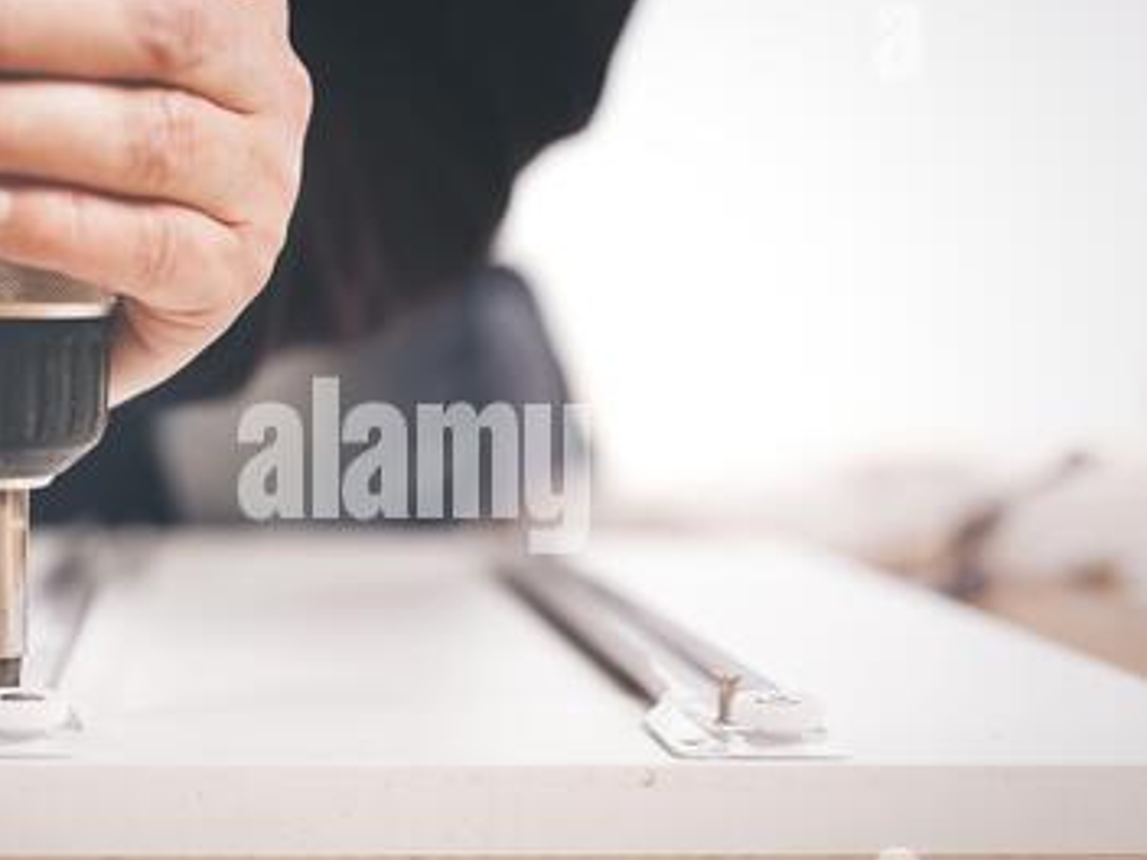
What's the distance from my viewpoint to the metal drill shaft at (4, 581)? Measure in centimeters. 65.7 cm.
